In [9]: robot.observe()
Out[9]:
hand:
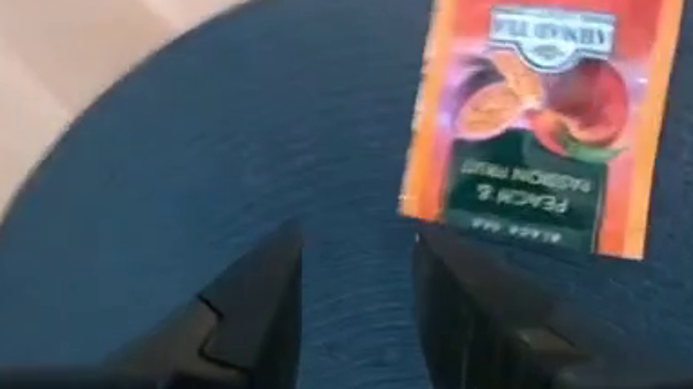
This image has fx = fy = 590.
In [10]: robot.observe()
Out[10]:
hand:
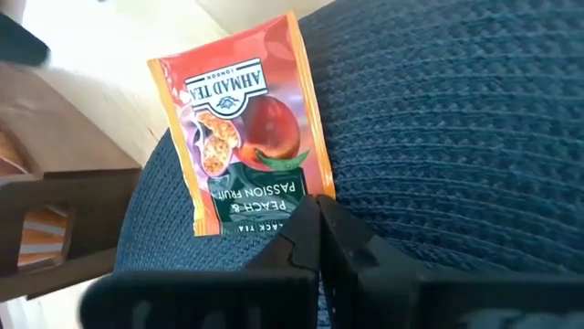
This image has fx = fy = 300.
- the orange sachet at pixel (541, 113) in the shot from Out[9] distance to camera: 7.0 inches.
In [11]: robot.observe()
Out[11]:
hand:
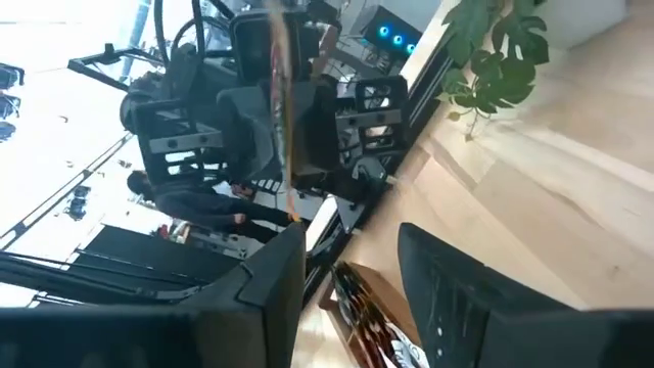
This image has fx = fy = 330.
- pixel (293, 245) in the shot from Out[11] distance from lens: 3.3 inches.
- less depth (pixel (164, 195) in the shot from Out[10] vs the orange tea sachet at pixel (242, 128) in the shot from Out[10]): The orange tea sachet at pixel (242, 128) in the shot from Out[10].
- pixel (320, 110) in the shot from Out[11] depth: 8.3 inches.
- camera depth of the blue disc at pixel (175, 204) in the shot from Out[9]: 7.9 inches.
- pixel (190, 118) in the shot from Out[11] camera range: 8.8 inches.
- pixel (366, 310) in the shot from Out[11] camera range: 13.5 inches.
